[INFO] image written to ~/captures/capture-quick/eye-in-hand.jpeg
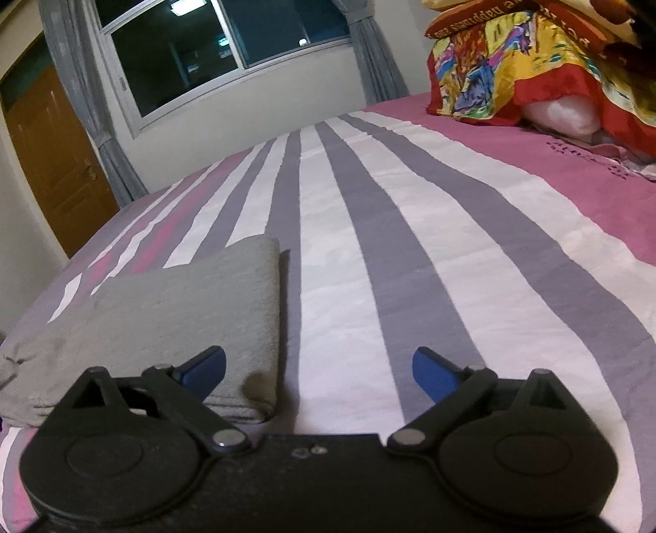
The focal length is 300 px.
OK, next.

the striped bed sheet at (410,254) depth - 23.1 cm
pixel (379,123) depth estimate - 71.4 cm
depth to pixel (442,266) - 20.7 cm
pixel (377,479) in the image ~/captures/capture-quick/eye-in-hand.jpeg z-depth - 4.5 cm
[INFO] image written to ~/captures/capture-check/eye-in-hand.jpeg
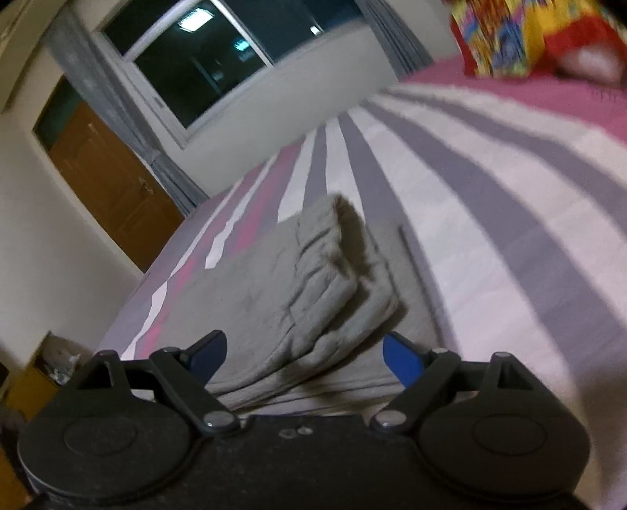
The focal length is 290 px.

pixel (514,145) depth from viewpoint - 25.5 cm
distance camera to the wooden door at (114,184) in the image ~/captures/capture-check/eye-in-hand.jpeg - 198.8 cm
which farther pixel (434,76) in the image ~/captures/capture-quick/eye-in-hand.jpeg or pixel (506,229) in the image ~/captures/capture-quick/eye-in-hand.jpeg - pixel (434,76) in the image ~/captures/capture-quick/eye-in-hand.jpeg
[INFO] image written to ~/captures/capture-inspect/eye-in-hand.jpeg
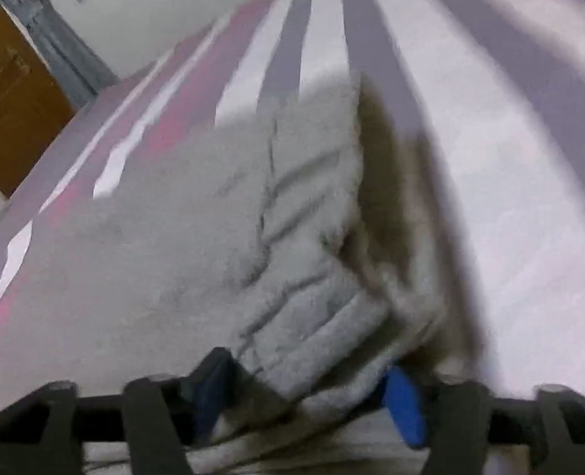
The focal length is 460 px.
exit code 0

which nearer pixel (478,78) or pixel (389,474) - pixel (389,474)
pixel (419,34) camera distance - 37.4 cm
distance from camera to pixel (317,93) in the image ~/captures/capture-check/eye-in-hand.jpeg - 170.0 cm
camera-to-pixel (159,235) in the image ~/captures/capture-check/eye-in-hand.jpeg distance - 228.3 cm
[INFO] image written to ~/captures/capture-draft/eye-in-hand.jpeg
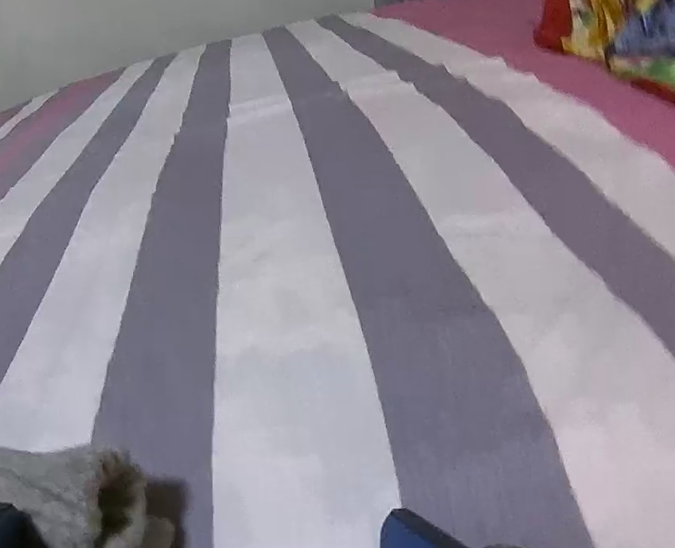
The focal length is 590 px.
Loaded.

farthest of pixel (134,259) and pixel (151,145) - pixel (151,145)
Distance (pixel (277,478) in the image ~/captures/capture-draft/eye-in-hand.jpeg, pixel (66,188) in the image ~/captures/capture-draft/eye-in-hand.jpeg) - 36.4 cm
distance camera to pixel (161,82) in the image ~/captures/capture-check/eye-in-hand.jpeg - 165.6 cm
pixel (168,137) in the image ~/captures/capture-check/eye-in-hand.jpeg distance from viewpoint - 185.0 cm
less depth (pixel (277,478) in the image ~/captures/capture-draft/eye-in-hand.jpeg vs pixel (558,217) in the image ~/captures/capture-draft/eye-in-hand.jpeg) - pixel (277,478) in the image ~/captures/capture-draft/eye-in-hand.jpeg
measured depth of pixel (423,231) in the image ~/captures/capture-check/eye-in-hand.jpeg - 26.2 cm
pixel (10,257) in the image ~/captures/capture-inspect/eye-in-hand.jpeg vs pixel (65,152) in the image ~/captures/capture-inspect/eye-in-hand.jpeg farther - pixel (65,152) in the image ~/captures/capture-inspect/eye-in-hand.jpeg
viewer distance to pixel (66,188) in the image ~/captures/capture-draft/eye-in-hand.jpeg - 44.1 cm
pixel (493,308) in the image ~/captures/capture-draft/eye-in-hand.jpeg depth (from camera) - 22.0 cm
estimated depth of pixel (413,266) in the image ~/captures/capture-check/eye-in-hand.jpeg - 24.0 cm
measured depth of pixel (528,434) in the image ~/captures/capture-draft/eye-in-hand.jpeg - 16.6 cm
